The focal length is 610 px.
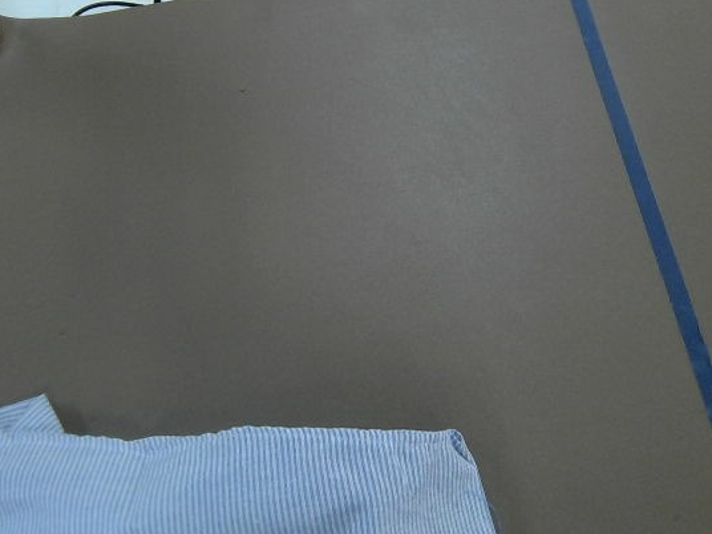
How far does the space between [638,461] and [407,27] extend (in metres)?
0.28

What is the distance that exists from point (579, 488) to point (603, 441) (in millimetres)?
25

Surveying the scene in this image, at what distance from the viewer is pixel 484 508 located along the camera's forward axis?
285mm

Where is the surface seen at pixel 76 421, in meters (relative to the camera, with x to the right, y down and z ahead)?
(-0.143, 0.079, 0.315)

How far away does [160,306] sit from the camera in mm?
331

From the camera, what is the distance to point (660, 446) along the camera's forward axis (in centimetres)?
29.5

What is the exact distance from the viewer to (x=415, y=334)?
0.32 meters

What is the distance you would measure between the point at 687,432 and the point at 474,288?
4.71 inches

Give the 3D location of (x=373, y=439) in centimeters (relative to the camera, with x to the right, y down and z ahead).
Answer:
(0.8, 8.1, 29.2)

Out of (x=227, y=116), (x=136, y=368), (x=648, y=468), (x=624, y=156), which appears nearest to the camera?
(x=648, y=468)

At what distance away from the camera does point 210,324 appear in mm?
326

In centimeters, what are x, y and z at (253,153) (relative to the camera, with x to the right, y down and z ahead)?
(-6.0, -6.7, 35.8)

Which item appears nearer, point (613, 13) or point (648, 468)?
point (648, 468)

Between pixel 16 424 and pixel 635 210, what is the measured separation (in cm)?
34.4

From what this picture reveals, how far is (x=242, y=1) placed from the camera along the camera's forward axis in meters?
0.39

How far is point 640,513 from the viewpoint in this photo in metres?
0.29

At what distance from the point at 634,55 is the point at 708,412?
207 millimetres

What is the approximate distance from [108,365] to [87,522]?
0.07 meters

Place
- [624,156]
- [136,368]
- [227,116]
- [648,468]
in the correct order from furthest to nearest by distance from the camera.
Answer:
[227,116] > [624,156] > [136,368] > [648,468]

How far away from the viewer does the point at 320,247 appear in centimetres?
33.7

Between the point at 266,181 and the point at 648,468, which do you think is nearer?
the point at 648,468

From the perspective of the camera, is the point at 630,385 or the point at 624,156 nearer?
the point at 630,385

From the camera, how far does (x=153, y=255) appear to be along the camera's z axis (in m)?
0.34
